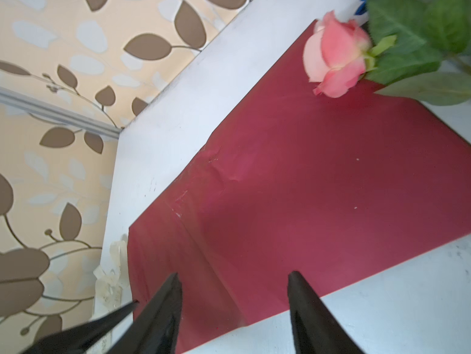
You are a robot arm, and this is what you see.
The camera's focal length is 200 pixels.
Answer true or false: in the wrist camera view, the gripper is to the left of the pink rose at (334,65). True
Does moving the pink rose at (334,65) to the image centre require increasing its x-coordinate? No
